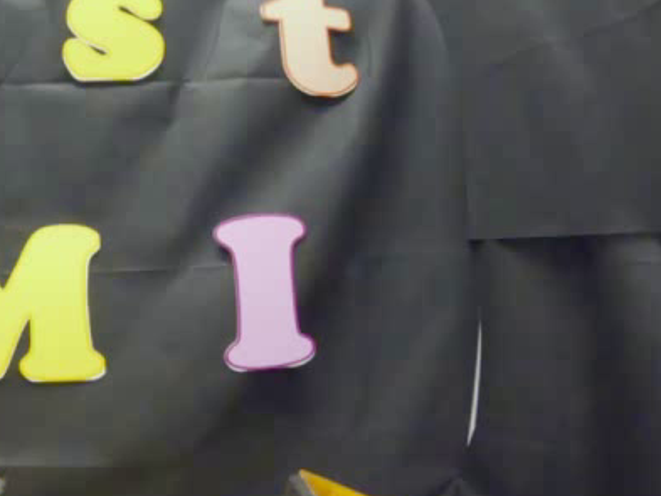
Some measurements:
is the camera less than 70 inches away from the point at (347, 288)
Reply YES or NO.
YES.
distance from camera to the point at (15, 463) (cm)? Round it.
74 centimetres.
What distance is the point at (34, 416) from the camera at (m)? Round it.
0.77 metres.
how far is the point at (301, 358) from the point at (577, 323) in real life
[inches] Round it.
19 inches.
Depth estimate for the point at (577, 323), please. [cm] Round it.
80 centimetres.
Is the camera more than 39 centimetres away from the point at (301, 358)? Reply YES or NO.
YES.
